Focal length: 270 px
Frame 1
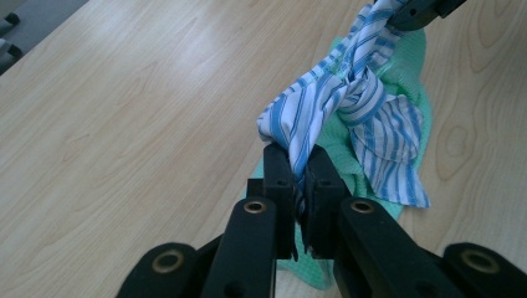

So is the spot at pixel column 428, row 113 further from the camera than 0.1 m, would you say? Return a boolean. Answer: True
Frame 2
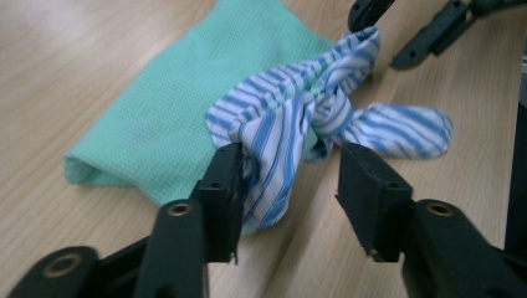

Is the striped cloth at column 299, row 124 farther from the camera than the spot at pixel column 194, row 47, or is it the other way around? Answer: The spot at pixel column 194, row 47
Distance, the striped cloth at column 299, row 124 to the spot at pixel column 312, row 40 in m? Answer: 0.122 m
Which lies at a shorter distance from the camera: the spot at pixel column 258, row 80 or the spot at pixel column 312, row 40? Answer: The spot at pixel column 258, row 80
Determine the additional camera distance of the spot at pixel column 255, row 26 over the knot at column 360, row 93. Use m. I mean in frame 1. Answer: 0.178 m
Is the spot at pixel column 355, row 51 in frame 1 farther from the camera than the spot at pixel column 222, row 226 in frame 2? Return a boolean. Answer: True
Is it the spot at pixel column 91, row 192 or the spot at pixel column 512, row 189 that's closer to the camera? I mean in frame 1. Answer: The spot at pixel column 512, row 189
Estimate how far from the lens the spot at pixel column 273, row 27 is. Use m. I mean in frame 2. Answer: 0.196 m
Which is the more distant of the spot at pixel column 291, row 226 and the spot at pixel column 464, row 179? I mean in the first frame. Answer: The spot at pixel column 464, row 179
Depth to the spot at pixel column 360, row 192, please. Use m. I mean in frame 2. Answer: 0.083 m
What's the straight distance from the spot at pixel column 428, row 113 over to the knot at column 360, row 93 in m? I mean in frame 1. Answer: 0.124 m
